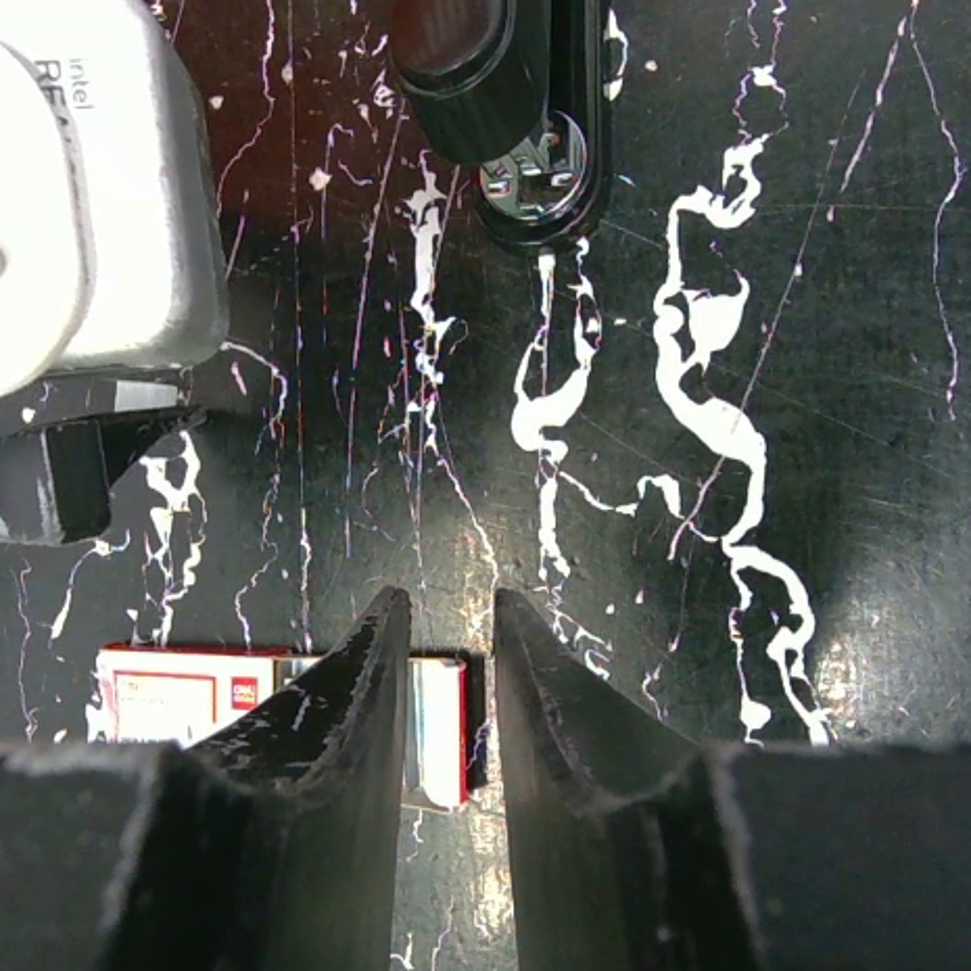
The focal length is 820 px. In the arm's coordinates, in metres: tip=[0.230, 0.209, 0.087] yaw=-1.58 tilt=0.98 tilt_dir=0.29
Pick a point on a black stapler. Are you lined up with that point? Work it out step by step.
Black stapler: at (508, 105)
Going straight down, the gripper lands at: (572, 592)
Gap right in the picture ≈ 0.007 m (measured in the arm's xy plane; from this camera angle, the point appears left of the landing spot)
Gap up in the picture ≈ 0.102 m
Picture right, in the arm's axes = (cos(yaw), sin(yaw)) = (cos(-1.58), sin(-1.58)) = (-0.009, -1.000)
Picture up, in the arm's axes = (-sin(yaw), cos(yaw)) = (1.000, -0.009)
Move = gap right × picture right + gap up × picture up = 0.007 × (-0.009, -1.000) + 0.102 × (1.000, -0.009) = (0.102, -0.008) m
New position = tip + move = (0.230, 0.209) + (0.102, -0.008) = (0.332, 0.201) m
Length of the move = √(0.102² + (-0.008)²) = 0.102 m
Lined up (within 0.02 m)? 0.102 ≥ 0.02, so no
